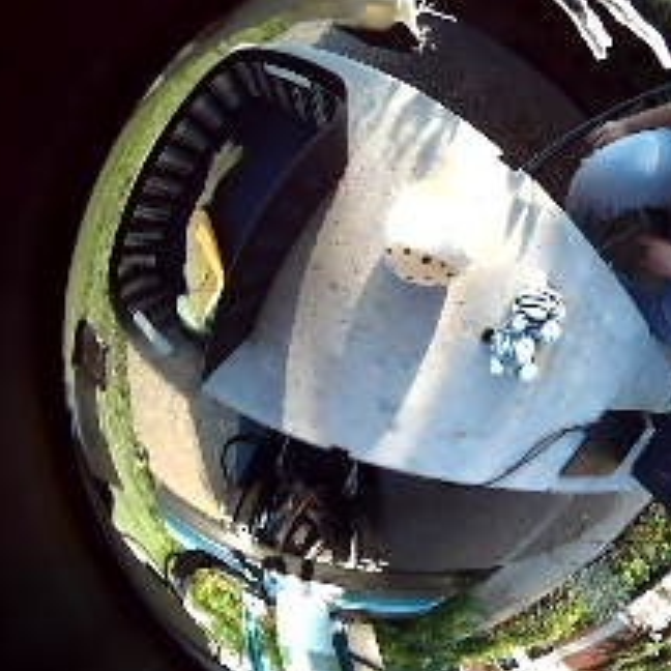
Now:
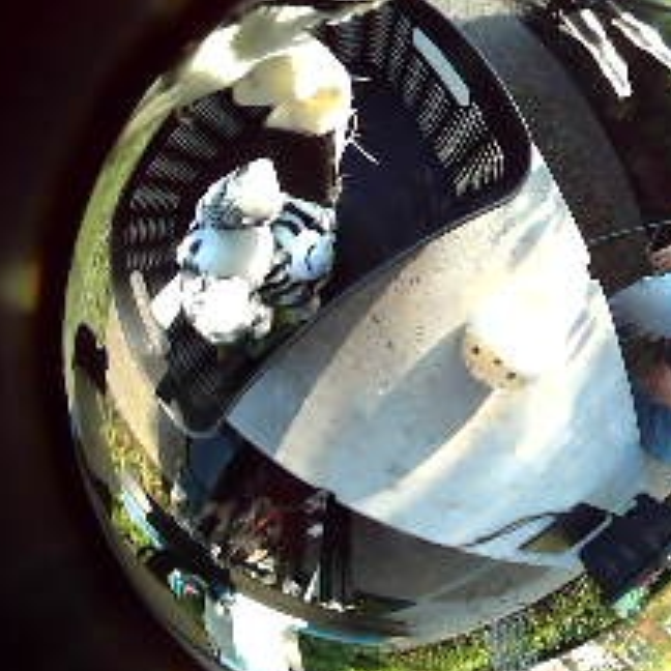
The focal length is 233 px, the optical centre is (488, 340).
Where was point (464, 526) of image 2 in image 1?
[486, 457]
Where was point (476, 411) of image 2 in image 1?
[437, 324]
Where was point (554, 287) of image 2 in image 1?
[470, 186]
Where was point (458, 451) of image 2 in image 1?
[438, 371]
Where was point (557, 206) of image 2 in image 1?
[445, 119]
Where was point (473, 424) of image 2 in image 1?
[439, 338]
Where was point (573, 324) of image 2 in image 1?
[509, 216]
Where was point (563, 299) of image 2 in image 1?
[488, 195]
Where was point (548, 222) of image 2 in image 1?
[441, 134]
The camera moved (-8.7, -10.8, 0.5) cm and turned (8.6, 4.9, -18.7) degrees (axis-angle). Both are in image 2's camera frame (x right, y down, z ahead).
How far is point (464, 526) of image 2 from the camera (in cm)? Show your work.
Same point in image 1: (486, 457)
Lens distortion: too large to triangulate
Depth ≈ 43.4 cm
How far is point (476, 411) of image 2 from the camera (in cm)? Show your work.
Same point in image 1: (437, 324)
Lens distortion: small
With the camera's turn undone = (437, 324) rotated by (-8.6, -4.9, 18.7) degrees = (419, 339)
Disparity in y = 339 − 411 = -72 px
Pixels from centre = 339 − 340 = -1 px
Depth = (focal length × move down − pixels from centre × move ahead) ÷ disparity = (233 × (-10.8) − (-1) × 0.5) ÷ (-72) = (-2516.4 − (-0.5)) ÷ (-72) = -2515.9 ÷ (-72) = 34.9 cm
